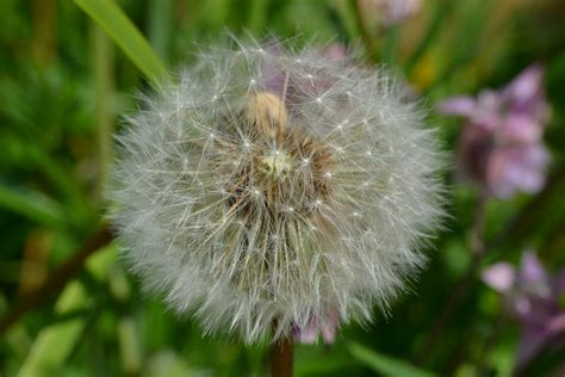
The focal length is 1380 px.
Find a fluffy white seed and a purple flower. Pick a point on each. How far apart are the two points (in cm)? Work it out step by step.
Fluffy white seed: at (275, 190), depth ≈ 17.6 cm
Purple flower: at (504, 135), depth ≈ 25.5 cm
Difference in the image plane ≈ 4.3 cm
Depth difference = 25.5 − 17.6 = 7.9 cm
Distance = √(difference in the image plane² + depth difference²) = √(4.3² + 7.9²) = 9.0 cm
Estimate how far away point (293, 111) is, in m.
0.179
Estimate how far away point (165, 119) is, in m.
0.183
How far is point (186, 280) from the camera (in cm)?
17.6
